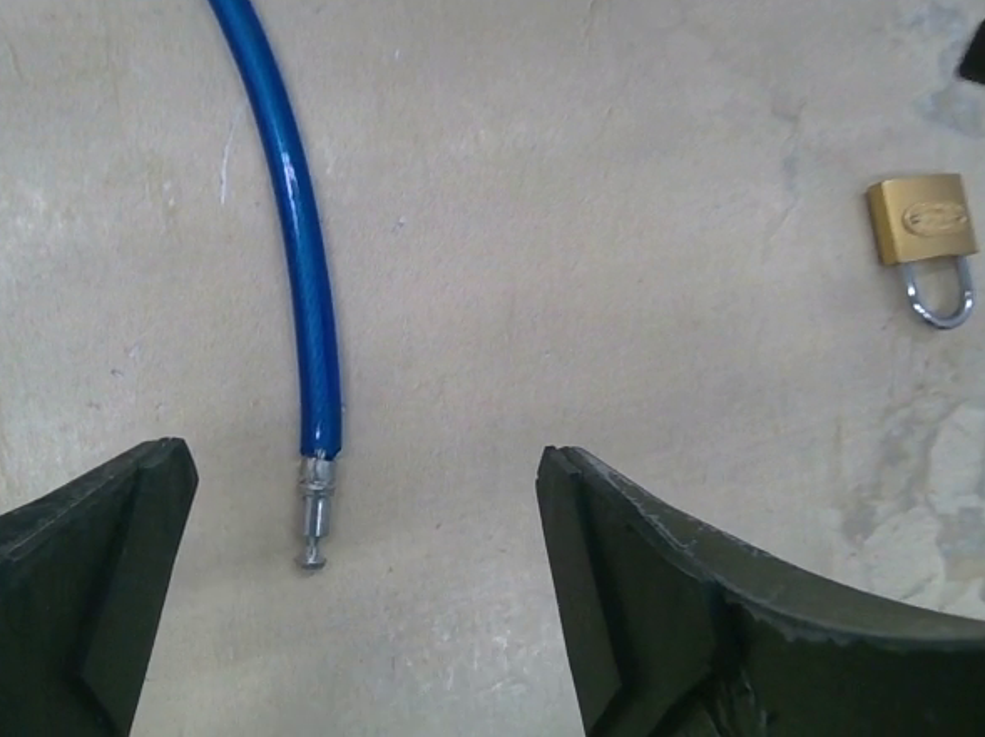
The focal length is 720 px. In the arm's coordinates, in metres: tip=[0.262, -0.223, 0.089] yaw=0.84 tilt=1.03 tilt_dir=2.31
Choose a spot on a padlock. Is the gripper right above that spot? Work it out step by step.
Padlock: at (927, 228)
Going straight down, the gripper lands at: (333, 463)
Error right in the picture ≈ 0.216 m
Error up in the picture ≈ 0.087 m
Picture right, in the arm's axes = (cos(yaw), sin(yaw)) = (cos(0.84), sin(0.84)) = (0.667, 0.745)
Picture up, in the arm's axes = (-sin(yaw), cos(yaw)) = (-0.745, 0.667)
Move = error right · picture right + error up · picture up = 0.216 · (0.667, 0.745) + 0.087 · (-0.745, 0.667) = (0.079, 0.219) m
Goal = tip + move = (0.262, -0.223) + (0.079, 0.219) = (0.341, -0.004) m
Distance to move = √(0.079² + 0.219²) = 0.233 m
Lined up (within 0.02 m)? 0.233 ≥ 0.02, so no
